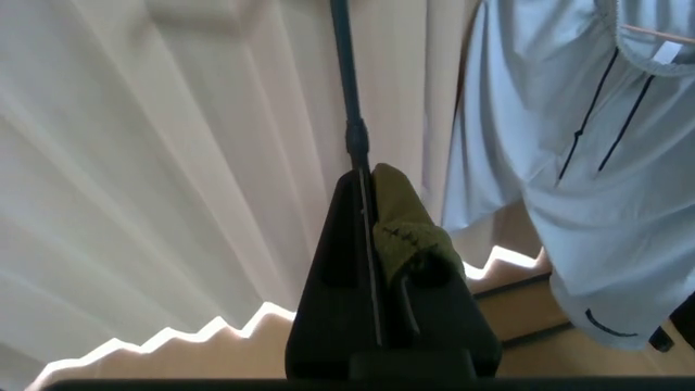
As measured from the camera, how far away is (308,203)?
864 millimetres

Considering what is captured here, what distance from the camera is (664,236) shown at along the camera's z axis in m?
0.579

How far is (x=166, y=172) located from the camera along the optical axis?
724 mm

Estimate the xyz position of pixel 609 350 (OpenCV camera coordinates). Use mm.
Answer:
(757, 448, 989)

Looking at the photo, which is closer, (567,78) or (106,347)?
(567,78)

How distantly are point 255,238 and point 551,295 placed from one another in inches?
36.79

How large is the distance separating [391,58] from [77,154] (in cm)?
56.5

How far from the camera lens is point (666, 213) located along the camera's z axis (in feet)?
1.815

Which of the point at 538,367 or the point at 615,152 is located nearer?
the point at 615,152

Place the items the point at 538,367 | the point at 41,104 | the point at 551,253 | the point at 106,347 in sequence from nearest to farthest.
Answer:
1. the point at 41,104
2. the point at 551,253
3. the point at 538,367
4. the point at 106,347

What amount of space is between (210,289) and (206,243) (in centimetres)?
18.0

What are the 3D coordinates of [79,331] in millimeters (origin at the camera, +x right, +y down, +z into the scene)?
(-787, 425, 1072)

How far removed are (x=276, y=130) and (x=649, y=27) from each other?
23.49 inches

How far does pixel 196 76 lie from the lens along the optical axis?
55.8 cm

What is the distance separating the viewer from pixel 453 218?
0.949 meters

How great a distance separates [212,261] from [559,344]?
1016mm

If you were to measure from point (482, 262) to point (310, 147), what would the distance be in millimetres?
763

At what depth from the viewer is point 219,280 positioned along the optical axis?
39.64 inches

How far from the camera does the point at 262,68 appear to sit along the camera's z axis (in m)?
0.619

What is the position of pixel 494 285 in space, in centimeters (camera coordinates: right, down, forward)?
(50.9, 30.9, 117.4)

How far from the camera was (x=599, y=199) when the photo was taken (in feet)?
2.013

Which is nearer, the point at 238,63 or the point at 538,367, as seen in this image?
the point at 238,63

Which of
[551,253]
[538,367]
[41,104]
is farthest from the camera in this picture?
[538,367]
